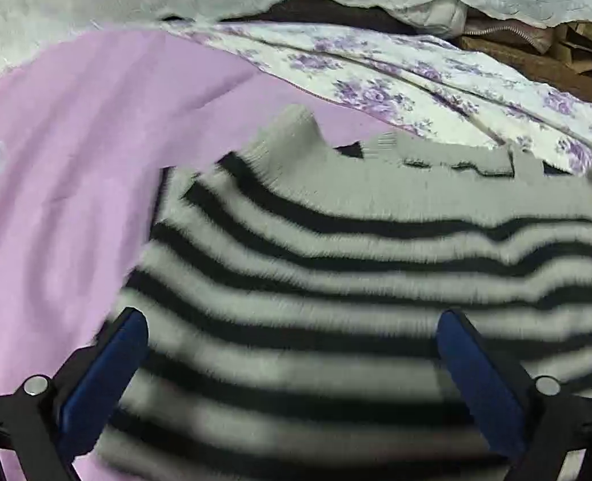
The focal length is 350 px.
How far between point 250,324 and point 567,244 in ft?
0.66

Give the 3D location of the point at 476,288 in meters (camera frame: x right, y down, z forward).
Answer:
(0.096, 0.027, 0.168)

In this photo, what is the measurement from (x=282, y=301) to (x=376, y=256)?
0.190ft

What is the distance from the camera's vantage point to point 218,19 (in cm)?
48.2

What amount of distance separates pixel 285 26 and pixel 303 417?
46.5 cm

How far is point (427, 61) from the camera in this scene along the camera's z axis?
0.33m

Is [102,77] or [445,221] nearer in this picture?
[445,221]

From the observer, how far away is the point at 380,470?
11.5 cm

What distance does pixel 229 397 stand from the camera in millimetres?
136

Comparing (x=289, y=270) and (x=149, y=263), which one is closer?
(x=149, y=263)

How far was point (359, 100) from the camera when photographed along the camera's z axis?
313mm

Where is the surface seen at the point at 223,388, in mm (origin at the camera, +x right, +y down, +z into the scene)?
(-30, 63, 138)

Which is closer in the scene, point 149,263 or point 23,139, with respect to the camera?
point 149,263

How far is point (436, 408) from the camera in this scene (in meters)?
0.13

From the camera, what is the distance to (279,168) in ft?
0.70

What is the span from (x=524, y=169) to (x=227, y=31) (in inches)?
15.49

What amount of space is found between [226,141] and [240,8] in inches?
13.60

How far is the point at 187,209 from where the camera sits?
184mm

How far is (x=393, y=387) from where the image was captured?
0.458 ft

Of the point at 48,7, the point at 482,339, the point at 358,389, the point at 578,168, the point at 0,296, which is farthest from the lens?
the point at 48,7

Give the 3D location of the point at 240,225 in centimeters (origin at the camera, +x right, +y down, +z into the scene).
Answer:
(-3.1, -0.8, 19.8)

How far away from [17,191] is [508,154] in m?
0.43

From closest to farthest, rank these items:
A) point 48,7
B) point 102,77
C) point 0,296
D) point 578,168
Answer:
point 0,296 → point 578,168 → point 102,77 → point 48,7
